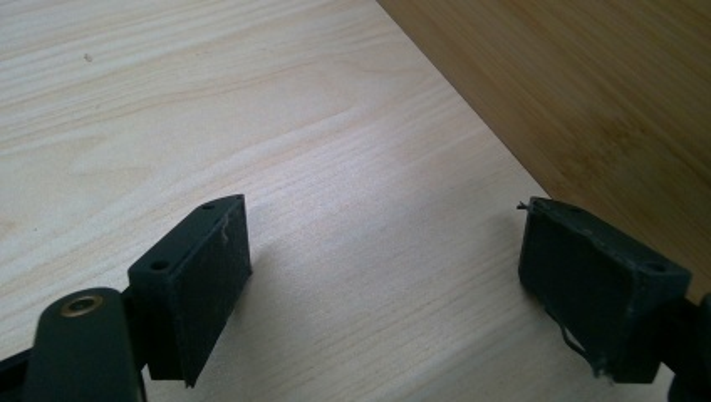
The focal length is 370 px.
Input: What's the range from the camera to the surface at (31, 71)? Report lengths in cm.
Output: approx. 14.0 centimeters
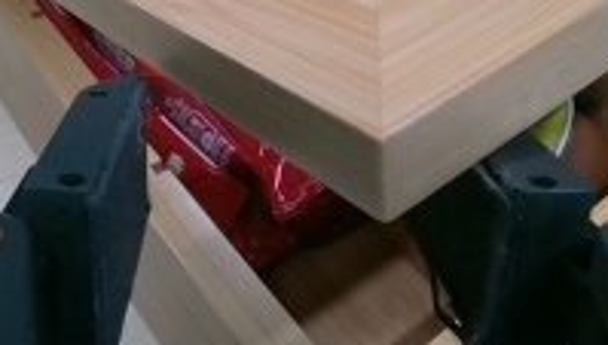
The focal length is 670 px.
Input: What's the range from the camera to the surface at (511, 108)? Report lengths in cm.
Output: approx. 8.2 centimeters
